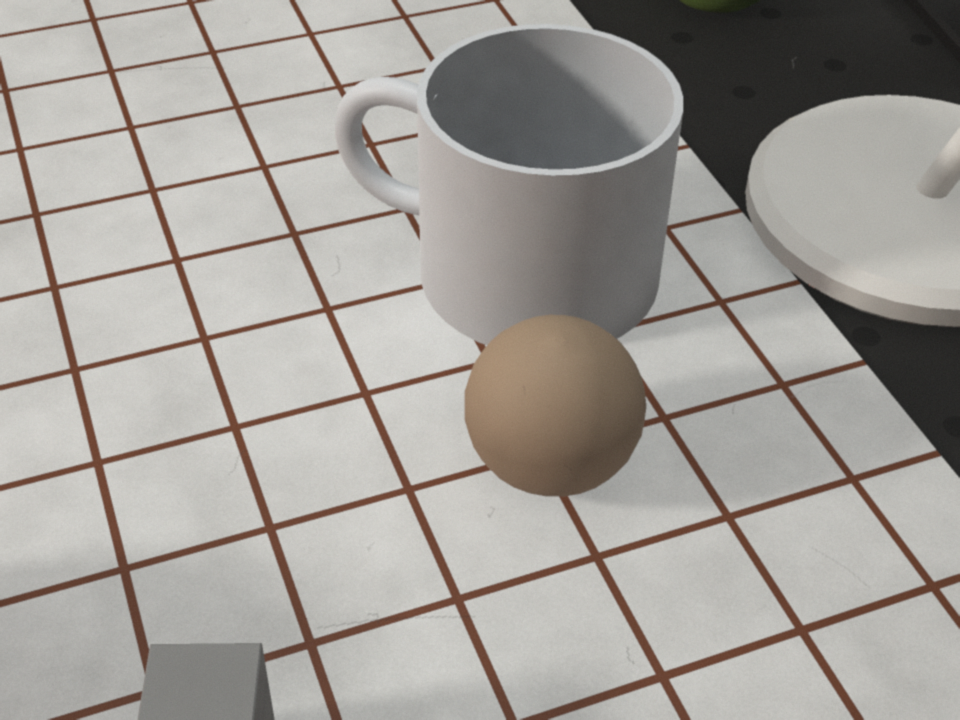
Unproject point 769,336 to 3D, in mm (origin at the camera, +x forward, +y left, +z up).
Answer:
(503, -104, 8)

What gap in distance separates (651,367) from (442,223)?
8.9cm

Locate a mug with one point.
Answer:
[525,217]

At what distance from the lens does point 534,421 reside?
41.0cm

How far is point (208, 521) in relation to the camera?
439 millimetres

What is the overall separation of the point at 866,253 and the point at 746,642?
0.168 metres

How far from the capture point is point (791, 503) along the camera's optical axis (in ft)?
1.468

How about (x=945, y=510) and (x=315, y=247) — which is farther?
(x=315, y=247)

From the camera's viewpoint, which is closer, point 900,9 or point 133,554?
point 133,554

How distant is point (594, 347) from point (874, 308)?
0.452 feet

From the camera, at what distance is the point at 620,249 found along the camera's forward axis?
1.540 ft

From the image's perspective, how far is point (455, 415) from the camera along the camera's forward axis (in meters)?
0.473

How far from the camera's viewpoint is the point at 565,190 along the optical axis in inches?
17.46

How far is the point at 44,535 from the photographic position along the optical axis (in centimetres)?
43.4

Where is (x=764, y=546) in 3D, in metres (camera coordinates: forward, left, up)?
(0.435, -0.088, -0.058)

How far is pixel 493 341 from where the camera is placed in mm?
432

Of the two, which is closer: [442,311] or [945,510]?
[945,510]

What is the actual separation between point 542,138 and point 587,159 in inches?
0.75
